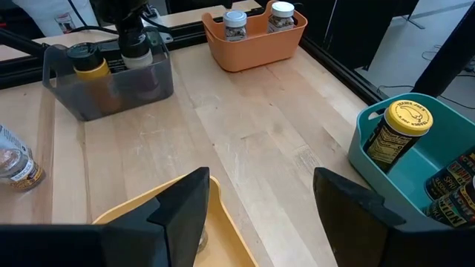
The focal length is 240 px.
1. Which way across the photo must the teal bin at pixel (449, 138) be dragged so that it reaches the grey-lidded jar at pixel (234, 18)? Answer right or left.
Left.
2. To land on the teal bin at pixel (449, 138), should the grey-lidded jar at pixel (234, 18) move up or down on screen?
Down.
